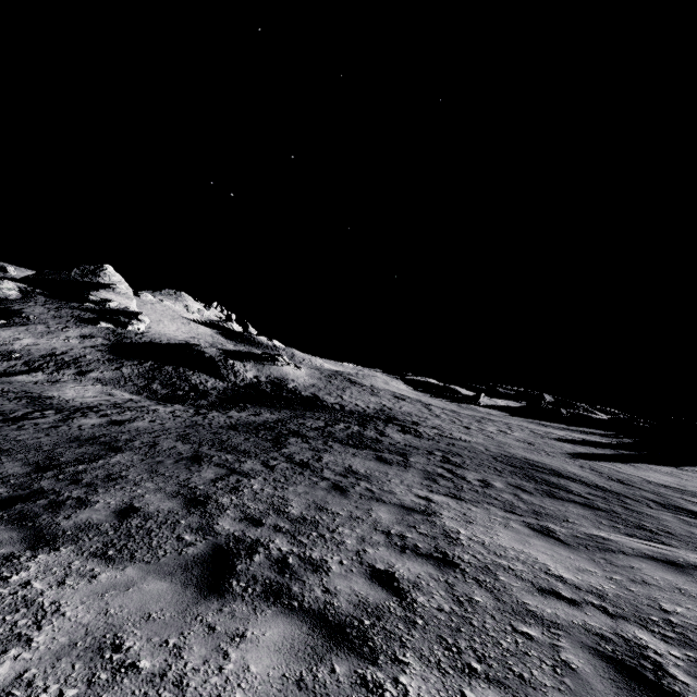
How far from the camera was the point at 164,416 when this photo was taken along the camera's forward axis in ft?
54.3

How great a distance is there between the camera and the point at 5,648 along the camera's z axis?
8.23ft

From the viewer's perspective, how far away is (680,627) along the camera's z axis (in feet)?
12.1

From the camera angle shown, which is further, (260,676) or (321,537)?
(321,537)

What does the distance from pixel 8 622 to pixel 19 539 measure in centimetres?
215

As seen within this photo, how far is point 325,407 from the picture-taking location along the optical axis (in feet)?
89.9

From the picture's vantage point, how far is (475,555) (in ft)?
16.3

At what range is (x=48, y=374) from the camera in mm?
26375

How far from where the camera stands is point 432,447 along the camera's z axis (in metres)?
15.6

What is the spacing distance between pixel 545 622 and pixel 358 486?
5.22 meters

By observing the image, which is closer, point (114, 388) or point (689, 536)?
point (689, 536)

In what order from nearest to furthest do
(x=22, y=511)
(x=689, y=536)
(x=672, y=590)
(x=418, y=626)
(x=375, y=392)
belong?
1. (x=418, y=626)
2. (x=672, y=590)
3. (x=22, y=511)
4. (x=689, y=536)
5. (x=375, y=392)

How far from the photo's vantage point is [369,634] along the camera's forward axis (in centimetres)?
311

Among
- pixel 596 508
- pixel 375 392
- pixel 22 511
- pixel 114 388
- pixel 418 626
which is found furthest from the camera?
pixel 375 392

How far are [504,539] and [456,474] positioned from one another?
17.4 ft

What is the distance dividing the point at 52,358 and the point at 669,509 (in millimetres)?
41424

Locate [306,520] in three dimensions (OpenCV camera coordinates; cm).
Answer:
(-70, 286, 581)

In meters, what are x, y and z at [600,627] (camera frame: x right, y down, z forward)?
(2.53, 2.81, 3.50)

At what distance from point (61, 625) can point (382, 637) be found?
8.71 feet

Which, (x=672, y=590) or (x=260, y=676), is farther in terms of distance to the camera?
(x=672, y=590)

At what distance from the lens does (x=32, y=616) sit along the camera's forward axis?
2.89 metres

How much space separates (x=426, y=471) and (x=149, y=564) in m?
8.52

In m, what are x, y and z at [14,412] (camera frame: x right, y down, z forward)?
(-13.13, 2.51, 13.71)
